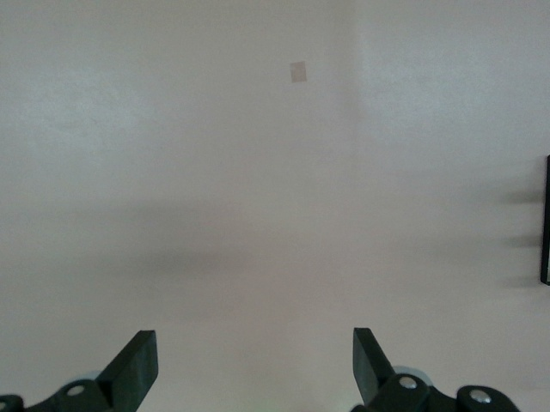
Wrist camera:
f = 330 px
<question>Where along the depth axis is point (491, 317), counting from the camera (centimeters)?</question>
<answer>It's about 59.6cm away.</answer>
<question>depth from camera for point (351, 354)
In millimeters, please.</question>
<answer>Point (351, 354) sits about 614mm away.</answer>
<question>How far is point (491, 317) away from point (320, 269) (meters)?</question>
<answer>It comes to 0.326m.</answer>
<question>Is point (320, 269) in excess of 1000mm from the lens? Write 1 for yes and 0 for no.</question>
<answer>0</answer>
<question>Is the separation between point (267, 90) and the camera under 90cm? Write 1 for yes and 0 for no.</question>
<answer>1</answer>
